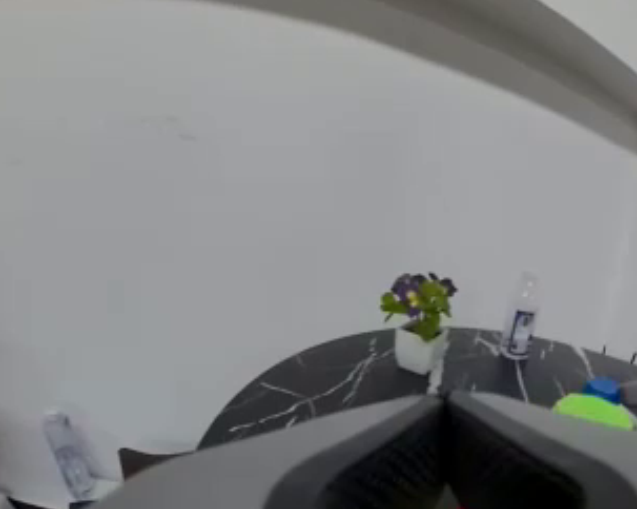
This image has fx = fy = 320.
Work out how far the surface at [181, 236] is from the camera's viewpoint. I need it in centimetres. 62.0 cm
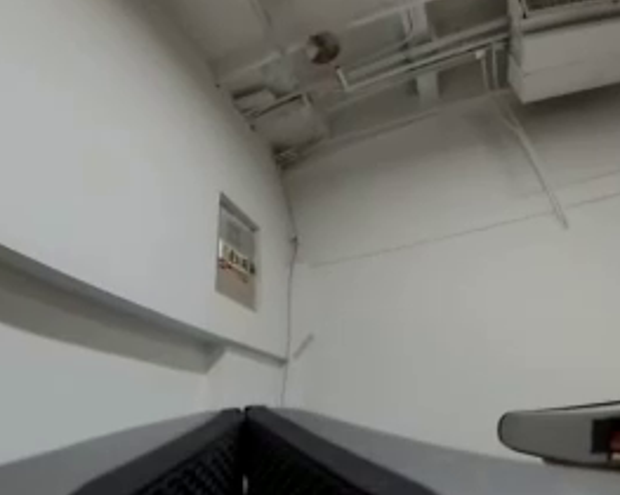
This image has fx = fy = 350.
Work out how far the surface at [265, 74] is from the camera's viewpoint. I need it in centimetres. 208.1 cm
